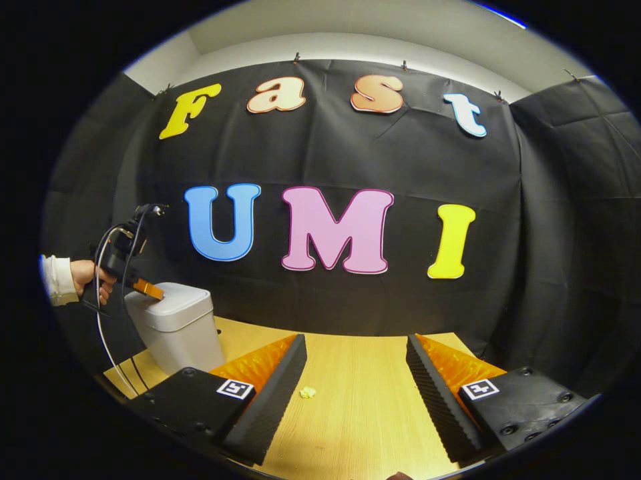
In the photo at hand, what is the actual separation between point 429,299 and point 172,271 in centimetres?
109.0

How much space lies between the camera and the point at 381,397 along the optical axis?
39.4cm

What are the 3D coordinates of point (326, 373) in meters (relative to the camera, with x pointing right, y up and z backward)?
(0.001, -0.450, -0.522)

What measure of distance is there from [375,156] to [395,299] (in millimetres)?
578

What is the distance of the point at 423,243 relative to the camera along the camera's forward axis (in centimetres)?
66.3

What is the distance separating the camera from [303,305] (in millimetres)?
759

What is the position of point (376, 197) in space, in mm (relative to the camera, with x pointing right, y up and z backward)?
(181, 158, -666)

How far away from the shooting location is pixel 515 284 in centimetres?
60.4

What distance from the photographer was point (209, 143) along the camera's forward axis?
69.2 cm

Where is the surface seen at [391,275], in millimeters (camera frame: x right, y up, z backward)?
(241, -136, -692)

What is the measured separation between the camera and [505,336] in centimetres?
56.4

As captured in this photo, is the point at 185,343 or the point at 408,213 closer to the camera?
the point at 185,343

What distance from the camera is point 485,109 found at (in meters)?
0.577

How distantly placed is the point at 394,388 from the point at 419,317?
356 mm

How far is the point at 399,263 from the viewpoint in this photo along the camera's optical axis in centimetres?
68.2

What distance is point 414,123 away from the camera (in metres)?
0.637

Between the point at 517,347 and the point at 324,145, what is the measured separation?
1180mm

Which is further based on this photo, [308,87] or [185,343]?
[308,87]

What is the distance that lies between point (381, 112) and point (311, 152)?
32.8cm

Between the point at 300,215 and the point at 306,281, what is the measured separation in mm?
259

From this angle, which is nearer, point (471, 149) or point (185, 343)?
point (185, 343)
